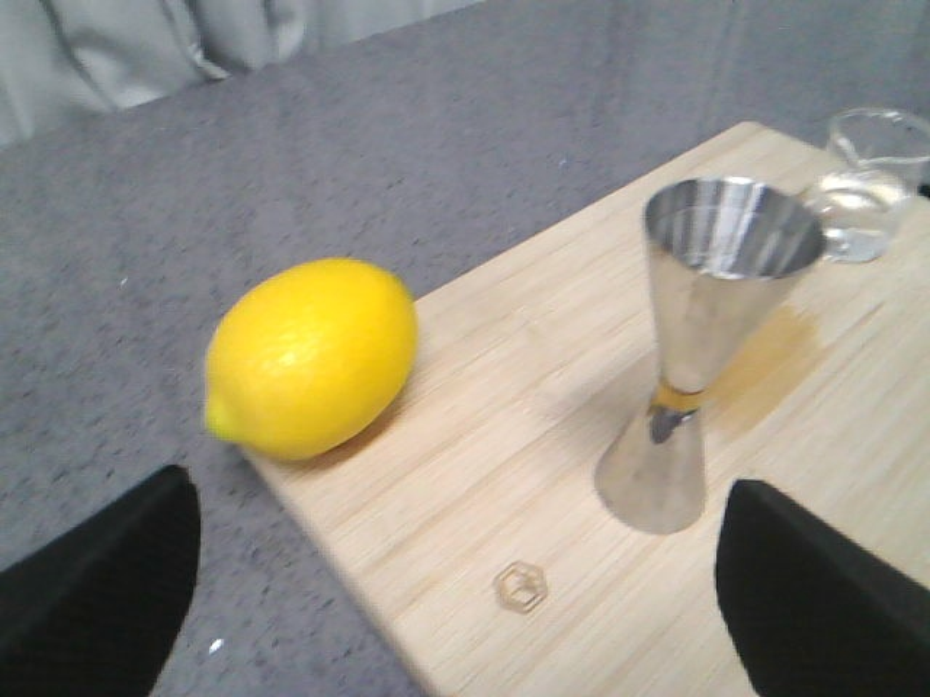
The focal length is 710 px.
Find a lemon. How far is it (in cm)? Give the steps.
Position in the image: (311, 352)
Endpoints: (207, 359), (413, 359)
Span in pixels = 413 − 207 = 206 px
Actual span ≈ 7.4 cm
Distance = focal length × actual span ÷ span in pixels = 710 × 7.4 ÷ 206 = 25.5 cm
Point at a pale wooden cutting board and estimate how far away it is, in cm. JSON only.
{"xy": [467, 482], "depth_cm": 26.8}
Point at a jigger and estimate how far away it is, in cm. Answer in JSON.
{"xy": [731, 243], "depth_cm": 21.3}
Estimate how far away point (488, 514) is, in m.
0.258
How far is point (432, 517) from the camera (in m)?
0.257
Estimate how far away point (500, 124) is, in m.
0.520
